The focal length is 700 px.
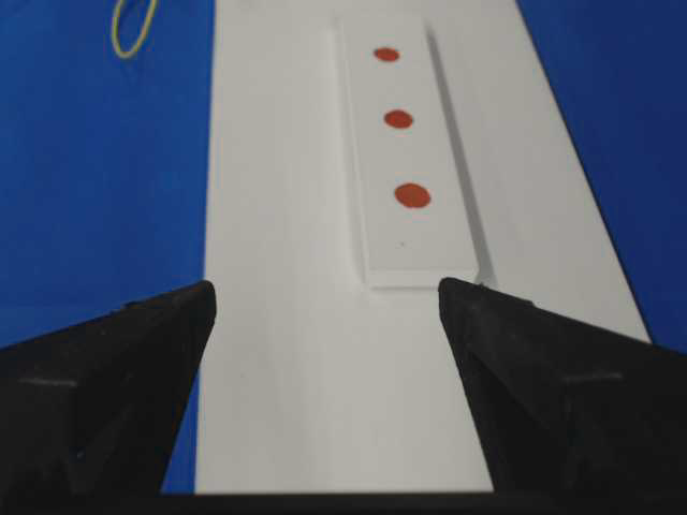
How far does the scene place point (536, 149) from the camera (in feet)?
1.352

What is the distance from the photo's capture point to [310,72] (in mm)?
455

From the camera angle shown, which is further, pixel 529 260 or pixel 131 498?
pixel 529 260

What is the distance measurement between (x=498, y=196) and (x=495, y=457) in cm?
27.8

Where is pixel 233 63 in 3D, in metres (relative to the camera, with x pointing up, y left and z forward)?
(0.134, 0.070, 0.460)

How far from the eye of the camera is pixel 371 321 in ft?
1.111

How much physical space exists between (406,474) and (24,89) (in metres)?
0.338

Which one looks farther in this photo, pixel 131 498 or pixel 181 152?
pixel 181 152

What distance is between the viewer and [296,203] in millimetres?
387

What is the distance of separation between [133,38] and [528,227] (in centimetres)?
29.5

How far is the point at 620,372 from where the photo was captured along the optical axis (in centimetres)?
8.8

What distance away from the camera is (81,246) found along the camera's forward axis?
1.217ft

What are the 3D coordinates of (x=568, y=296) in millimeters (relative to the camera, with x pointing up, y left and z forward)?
(-14, -114, 347)

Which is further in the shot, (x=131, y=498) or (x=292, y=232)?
(x=292, y=232)

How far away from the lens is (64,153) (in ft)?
1.347

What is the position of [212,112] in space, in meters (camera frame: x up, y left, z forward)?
(0.096, 0.079, 0.431)

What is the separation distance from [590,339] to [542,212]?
0.295m

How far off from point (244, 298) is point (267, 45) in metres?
0.207

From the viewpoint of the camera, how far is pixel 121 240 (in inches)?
14.72

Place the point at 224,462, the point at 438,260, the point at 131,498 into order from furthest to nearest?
the point at 438,260
the point at 224,462
the point at 131,498

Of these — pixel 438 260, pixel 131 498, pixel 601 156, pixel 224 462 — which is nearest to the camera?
pixel 131 498

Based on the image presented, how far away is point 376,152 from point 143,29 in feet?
0.663

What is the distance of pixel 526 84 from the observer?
0.449m
